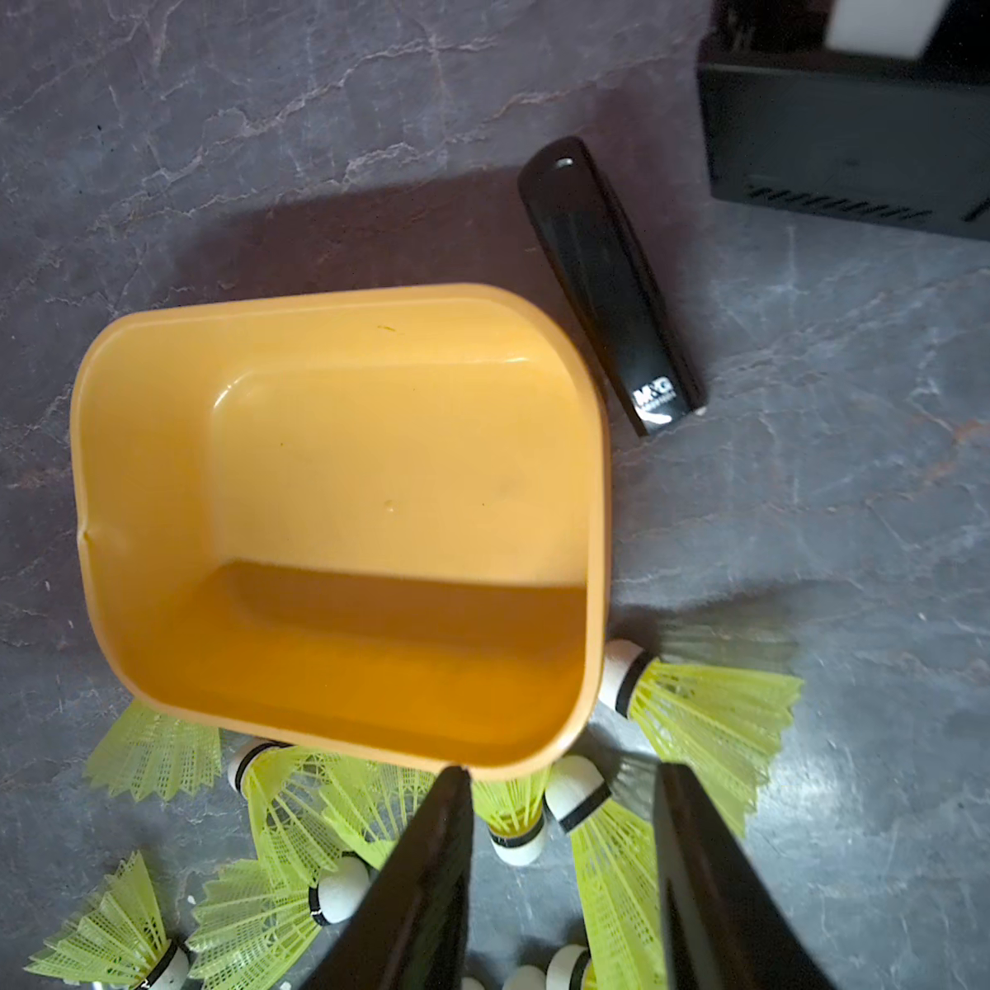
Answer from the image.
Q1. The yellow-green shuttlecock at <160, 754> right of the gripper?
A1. no

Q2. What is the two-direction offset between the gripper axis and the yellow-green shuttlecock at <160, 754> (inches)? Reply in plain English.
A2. The alignment correction needed for the yellow-green shuttlecock at <160, 754> in the gripper's own frame is 8.2 inches left and 6.2 inches down.

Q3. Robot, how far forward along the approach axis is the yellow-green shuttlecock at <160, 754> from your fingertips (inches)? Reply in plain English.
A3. Along the tool axis, the yellow-green shuttlecock at <160, 754> sits beyond the tool tip by 5.3 inches.

